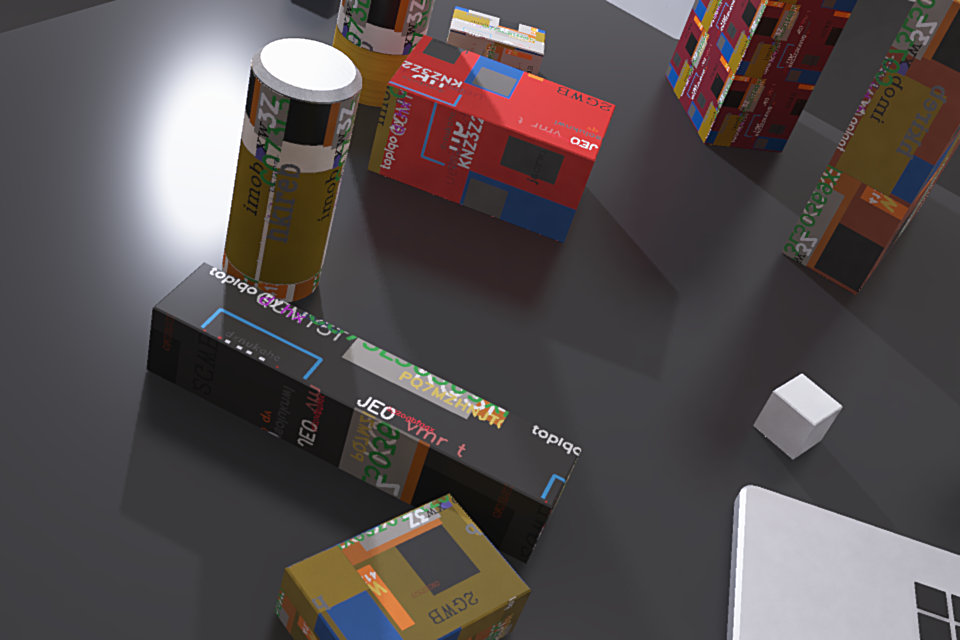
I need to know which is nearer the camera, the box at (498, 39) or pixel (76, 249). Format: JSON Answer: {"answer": "pixel (76, 249)"}
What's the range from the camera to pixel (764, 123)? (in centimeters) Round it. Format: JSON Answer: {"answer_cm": 88}
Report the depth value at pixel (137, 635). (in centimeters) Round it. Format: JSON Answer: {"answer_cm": 47}
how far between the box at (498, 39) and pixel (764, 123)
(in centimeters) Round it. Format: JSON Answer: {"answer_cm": 21}
